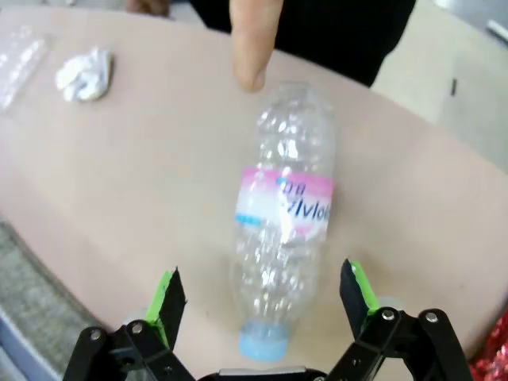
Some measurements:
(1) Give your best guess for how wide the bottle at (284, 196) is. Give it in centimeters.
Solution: Around 5.1 cm, I'd say.
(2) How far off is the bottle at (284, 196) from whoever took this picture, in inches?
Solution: 6.0 in, roughly.
